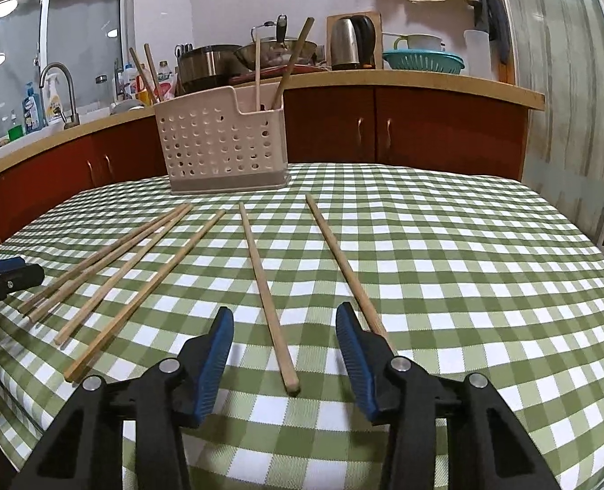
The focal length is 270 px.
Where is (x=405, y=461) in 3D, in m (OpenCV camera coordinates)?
(0.024, 0.048, 0.043)

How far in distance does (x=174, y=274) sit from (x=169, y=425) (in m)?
0.162

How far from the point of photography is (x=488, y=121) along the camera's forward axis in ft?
1.469

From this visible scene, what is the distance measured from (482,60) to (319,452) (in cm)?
101.3

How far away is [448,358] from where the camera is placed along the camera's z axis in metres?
0.117

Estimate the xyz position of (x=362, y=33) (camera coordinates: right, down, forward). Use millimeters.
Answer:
(199, -651, 639)

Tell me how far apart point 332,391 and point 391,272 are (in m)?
0.101

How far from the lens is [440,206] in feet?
0.934

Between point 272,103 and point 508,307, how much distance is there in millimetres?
356

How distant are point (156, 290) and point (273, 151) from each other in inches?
9.21

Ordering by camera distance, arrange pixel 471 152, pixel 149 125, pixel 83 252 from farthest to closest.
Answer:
1. pixel 149 125
2. pixel 471 152
3. pixel 83 252

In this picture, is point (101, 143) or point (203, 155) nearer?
point (203, 155)

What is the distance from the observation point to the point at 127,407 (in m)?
0.058

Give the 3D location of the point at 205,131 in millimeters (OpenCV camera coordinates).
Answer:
(-127, -153, 324)

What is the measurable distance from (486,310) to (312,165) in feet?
1.262

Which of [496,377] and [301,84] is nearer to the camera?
[496,377]

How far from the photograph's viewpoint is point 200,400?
0.066m

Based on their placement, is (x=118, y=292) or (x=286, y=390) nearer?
(x=286, y=390)

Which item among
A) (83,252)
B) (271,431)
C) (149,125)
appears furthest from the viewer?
(149,125)

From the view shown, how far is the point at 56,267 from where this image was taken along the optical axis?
21.2 cm

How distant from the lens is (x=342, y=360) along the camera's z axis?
0.410 ft

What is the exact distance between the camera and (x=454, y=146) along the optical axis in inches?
20.45

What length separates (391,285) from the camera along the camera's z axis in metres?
0.174
